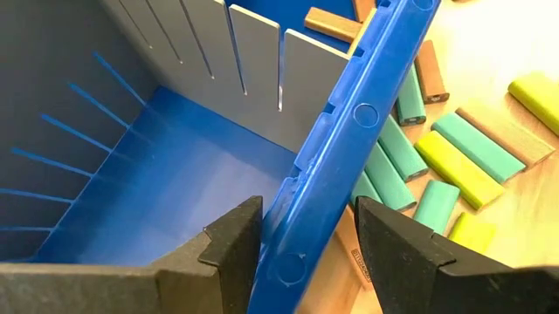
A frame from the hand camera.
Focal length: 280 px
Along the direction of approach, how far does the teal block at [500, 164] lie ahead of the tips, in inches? about 4.7 in
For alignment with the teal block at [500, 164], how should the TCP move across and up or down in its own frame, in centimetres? right by 17.0 cm, then down by 2.8 cm
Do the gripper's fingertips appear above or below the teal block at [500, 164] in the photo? below
